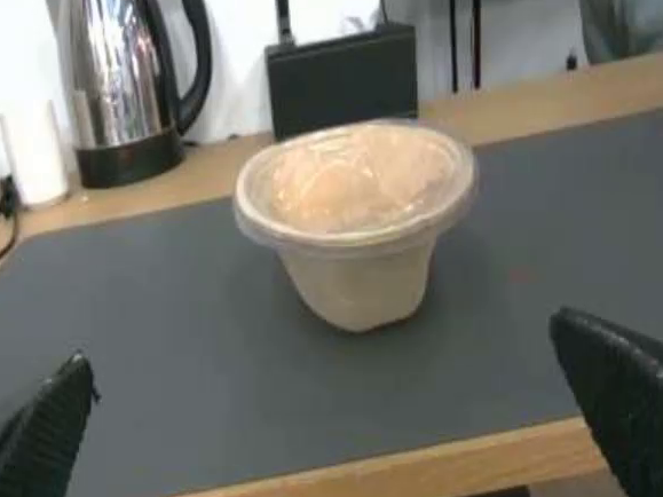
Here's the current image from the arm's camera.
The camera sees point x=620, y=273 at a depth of 35 cm.
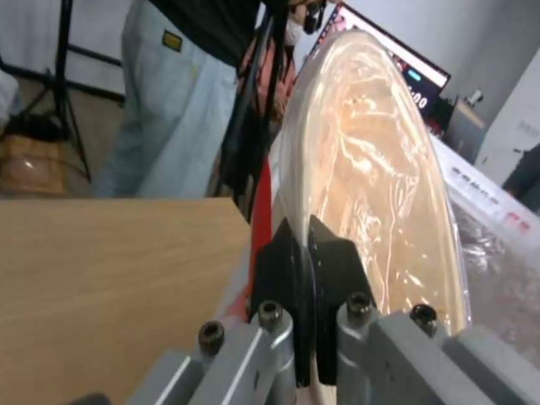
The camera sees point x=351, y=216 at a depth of 18 cm.
